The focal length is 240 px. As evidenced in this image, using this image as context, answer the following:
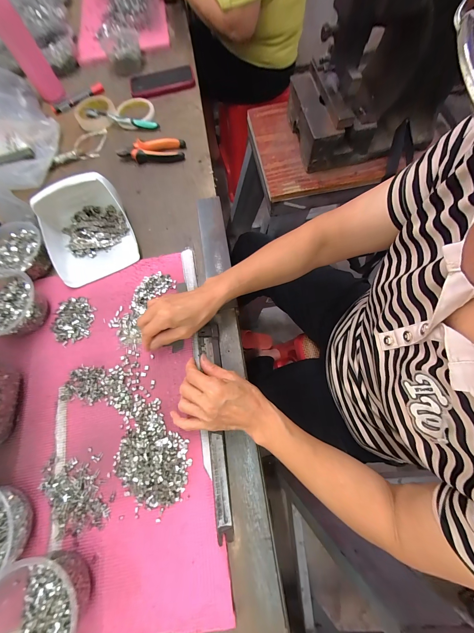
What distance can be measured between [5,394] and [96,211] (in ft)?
1.17

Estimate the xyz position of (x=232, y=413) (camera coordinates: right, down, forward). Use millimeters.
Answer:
(-6, 124, 310)

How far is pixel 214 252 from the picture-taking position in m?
0.46

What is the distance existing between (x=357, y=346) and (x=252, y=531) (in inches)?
12.08

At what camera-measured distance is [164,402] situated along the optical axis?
37.1 centimetres

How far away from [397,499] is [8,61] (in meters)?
1.30

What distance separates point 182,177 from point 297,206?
27.5cm

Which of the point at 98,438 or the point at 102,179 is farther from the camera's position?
the point at 102,179

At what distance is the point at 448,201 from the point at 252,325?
90.8 centimetres

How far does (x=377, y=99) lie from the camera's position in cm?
47.4

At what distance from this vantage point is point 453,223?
225 mm

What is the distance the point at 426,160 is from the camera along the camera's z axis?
252 millimetres

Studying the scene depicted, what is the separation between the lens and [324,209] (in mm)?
594

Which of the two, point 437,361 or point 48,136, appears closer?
point 437,361

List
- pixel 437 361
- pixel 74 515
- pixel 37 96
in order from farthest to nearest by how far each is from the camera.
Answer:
pixel 37 96 > pixel 74 515 > pixel 437 361

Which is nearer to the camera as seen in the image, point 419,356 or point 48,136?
point 419,356

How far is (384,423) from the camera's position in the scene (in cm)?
36.1

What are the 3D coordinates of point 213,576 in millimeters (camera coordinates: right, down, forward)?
(-29, 321, 299)

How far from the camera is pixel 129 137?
0.58 m

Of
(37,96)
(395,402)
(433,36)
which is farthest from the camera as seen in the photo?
(37,96)

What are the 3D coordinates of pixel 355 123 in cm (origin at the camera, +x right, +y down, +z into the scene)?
(23.0, -37.7, 47.3)

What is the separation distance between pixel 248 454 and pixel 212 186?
20.07 inches

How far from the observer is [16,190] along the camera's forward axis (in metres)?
0.50
